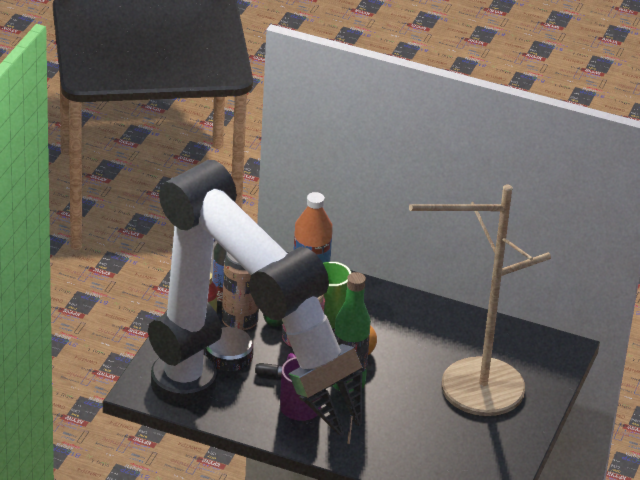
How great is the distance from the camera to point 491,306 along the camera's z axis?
14.042ft

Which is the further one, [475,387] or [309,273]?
[475,387]

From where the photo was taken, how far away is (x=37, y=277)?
4.889 m

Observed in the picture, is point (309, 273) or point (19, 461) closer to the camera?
point (309, 273)

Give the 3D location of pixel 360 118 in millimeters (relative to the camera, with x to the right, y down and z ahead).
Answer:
(75, -225, 4713)

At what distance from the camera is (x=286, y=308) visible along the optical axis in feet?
12.926

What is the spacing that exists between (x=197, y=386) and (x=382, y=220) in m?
0.674

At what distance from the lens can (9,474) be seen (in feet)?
16.518

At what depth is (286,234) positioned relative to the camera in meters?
4.944

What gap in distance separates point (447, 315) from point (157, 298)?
150.2 cm

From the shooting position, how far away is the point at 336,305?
4471 millimetres

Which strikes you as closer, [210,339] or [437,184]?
[210,339]

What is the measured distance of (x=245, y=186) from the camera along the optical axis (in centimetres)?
628.3

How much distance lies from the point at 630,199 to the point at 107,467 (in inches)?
57.51

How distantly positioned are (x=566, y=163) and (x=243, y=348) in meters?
0.691

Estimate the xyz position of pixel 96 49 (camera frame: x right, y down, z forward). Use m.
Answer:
(-0.518, -0.442, 5.904)

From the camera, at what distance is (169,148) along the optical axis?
20.965 ft
